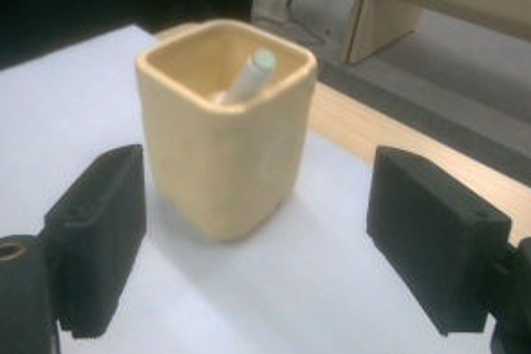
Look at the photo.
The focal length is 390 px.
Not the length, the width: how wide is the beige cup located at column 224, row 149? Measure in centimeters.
About 9.5 centimeters.
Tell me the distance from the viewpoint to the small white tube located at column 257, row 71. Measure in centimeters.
About 17.5 centimeters.
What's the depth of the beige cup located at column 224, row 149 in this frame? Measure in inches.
About 7.7 inches.
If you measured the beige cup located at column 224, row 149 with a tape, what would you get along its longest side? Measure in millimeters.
About 140 millimeters.
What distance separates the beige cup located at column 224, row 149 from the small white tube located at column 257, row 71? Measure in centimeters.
About 4.4 centimeters.
